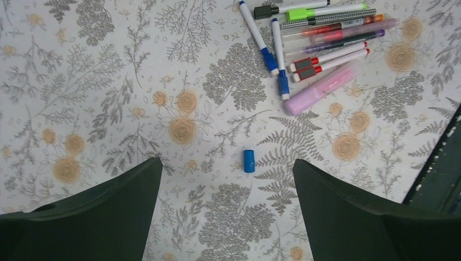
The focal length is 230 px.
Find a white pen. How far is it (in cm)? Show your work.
Position in the image: (284, 89)
Edge pixels: (274, 18), (285, 100)
Apparent size = sqrt((285 - 274)^2 + (100 - 18)^2) = 83 px
Real size ≈ 11.2 cm
Distance = focal length * real size / apparent size = 230 * 11.2 / 83 = 31.0 cm
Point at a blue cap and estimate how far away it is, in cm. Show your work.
Position in the image: (248, 152)
Edge pixels: (249, 149), (249, 172)
Apparent size = 172 - 149 = 23 px
Real size ≈ 3.2 cm
Distance = focal length * real size / apparent size = 230 * 3.2 / 23 = 32.0 cm
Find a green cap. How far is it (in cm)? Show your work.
Position in the image: (297, 14)
Edge pixels: (286, 16), (314, 11)
Apparent size = sqrt((314 - 286)^2 + (16 - 11)^2) = 28 px
Real size ≈ 3.9 cm
Distance = focal length * real size / apparent size = 230 * 3.9 / 28 = 32.0 cm
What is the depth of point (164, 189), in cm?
34.2
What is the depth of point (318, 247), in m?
0.110
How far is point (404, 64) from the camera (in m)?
0.328
